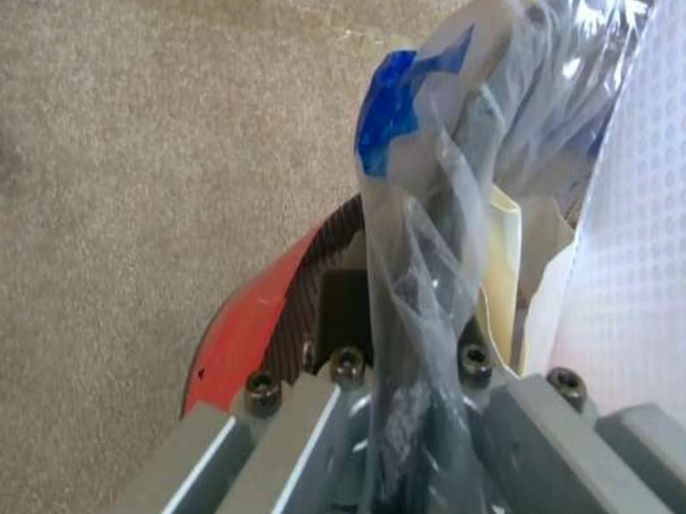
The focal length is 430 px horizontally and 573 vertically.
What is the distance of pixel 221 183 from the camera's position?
1.510 ft

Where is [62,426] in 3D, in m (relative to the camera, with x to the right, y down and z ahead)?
(-0.232, 0.105, 0.347)

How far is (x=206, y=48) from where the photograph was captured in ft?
1.611

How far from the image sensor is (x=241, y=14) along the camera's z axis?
52.5 centimetres

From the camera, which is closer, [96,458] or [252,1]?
[96,458]

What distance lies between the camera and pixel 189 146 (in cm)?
45.4

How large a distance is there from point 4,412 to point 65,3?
304mm

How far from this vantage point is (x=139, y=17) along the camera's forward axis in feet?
1.519

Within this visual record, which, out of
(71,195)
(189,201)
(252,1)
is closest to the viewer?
(71,195)

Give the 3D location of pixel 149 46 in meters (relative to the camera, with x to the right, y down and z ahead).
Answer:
(-0.210, -0.172, 0.461)

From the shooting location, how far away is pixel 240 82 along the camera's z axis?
1.643 ft

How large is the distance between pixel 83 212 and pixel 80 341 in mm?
91

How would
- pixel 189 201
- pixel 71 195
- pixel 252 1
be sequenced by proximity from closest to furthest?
pixel 71 195 < pixel 189 201 < pixel 252 1

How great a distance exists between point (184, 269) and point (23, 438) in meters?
0.164

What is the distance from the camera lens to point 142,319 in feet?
1.289

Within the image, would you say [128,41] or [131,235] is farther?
[128,41]

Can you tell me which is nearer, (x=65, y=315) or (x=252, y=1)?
(x=65, y=315)

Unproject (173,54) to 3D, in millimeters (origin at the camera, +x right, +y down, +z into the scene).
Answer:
(-188, -169, 471)

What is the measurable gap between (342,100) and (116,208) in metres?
0.295

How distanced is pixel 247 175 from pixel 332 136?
4.91 inches

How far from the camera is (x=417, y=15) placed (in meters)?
0.676

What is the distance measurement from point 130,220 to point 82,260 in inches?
1.97

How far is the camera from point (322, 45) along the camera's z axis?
57.2 centimetres
